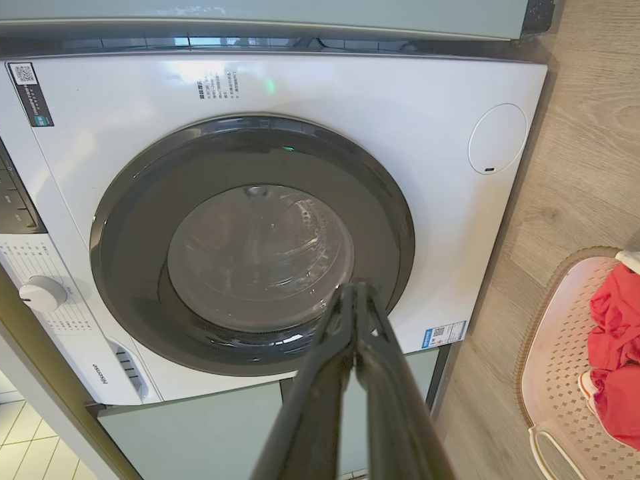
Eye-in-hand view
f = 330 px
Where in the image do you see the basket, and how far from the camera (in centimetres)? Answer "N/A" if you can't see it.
(553, 373), 43.8cm
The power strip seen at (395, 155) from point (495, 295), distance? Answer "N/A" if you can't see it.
N/A
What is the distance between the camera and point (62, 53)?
It's roughly 39.8cm from the lens.
